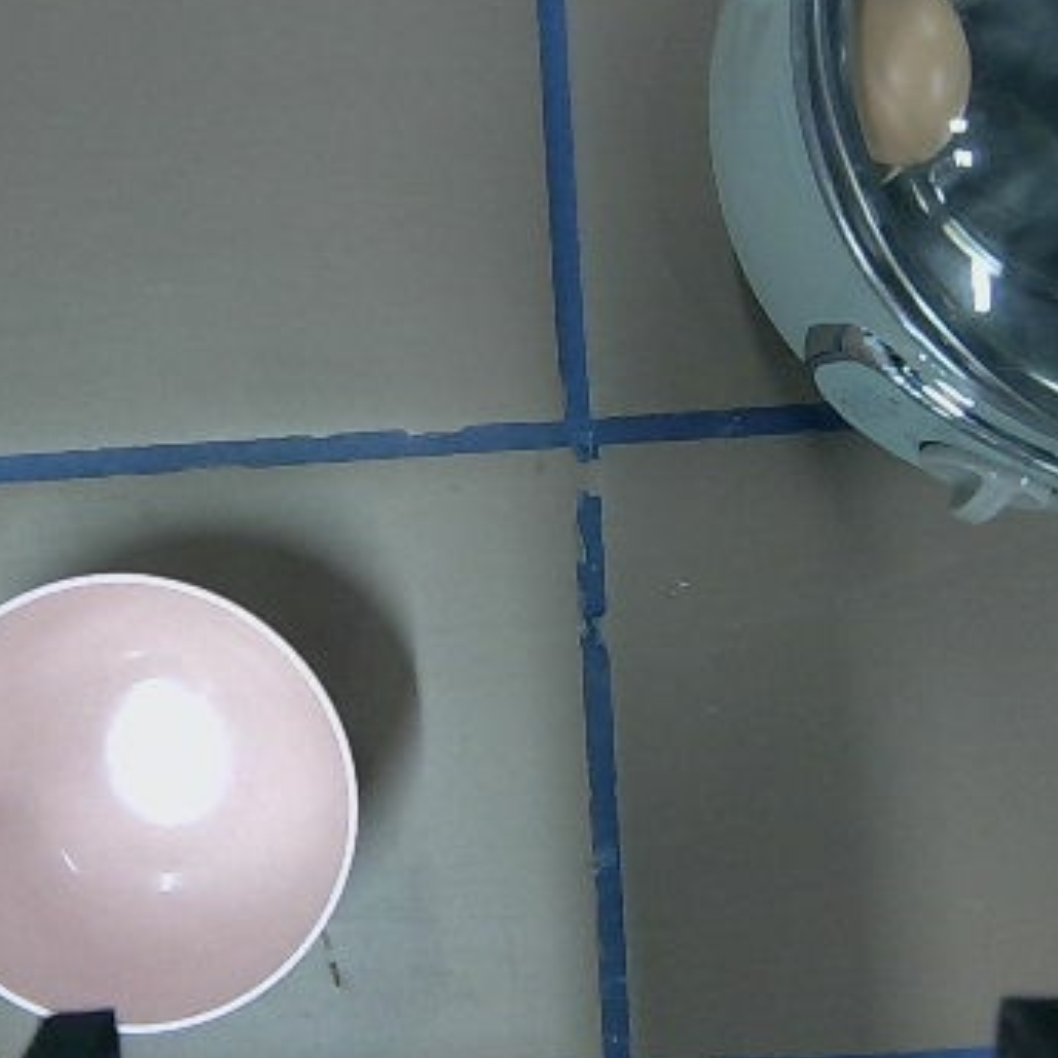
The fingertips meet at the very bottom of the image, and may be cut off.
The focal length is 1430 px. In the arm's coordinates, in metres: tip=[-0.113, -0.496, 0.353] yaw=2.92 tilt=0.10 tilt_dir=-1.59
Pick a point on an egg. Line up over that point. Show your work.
Egg: pixel (911, 47)
Spot straight below the gripper: (501, 671)
Offset right in the image ≈ 0.125 m
Offset up in the image ≈ 0.194 m
Image right, in the arm's axes = (cos(yaw), sin(yaw)) = (cos(2.92), sin(2.92)) = (-0.976, 0.220)
Image up, in the arm's axes = (-sin(yaw), cos(yaw)) = (-0.220, -0.976)
Move = offset right · image right + offset up · image up = 0.125 · (-0.976, 0.220) + 0.194 · (-0.220, -0.976) = (-0.165, -0.162) m
Goal = tip + move = (-0.113, -0.496) + (-0.165, -0.162) = (-0.278, -0.658) m
Length of the move = √((-0.165)² + (-0.162)²) = 0.231 m
Lined up to begin with (within 0.02 m)? 0.231 ≥ 0.02, so no
